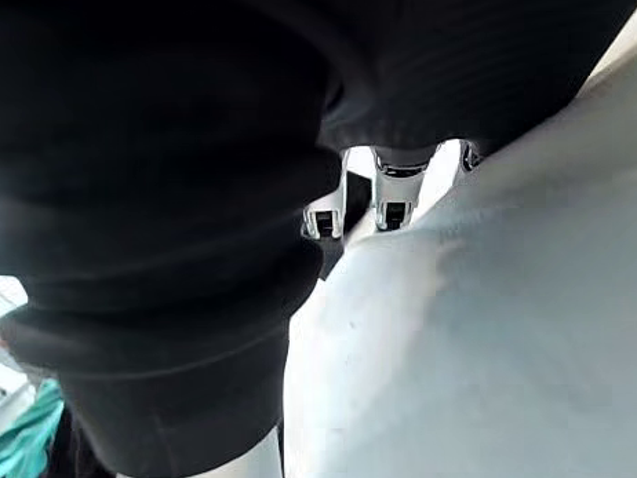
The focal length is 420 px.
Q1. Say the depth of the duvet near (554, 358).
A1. 82 millimeters

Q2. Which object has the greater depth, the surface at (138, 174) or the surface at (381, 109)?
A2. the surface at (381, 109)

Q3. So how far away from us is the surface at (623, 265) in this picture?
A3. 81 millimeters

